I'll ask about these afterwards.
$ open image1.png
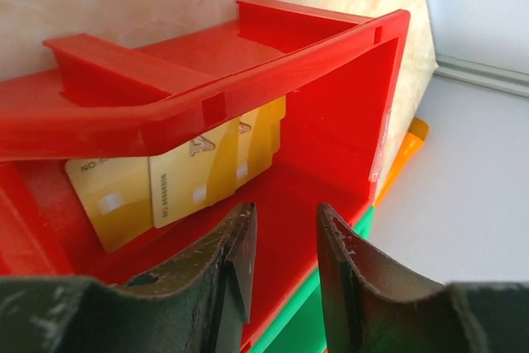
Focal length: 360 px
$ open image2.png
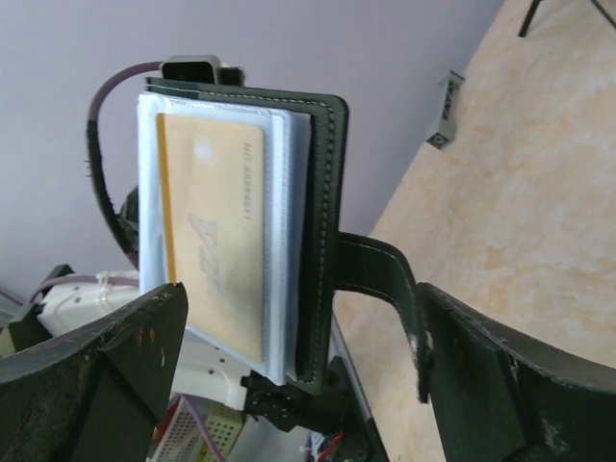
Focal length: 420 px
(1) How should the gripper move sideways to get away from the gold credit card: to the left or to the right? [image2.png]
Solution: right
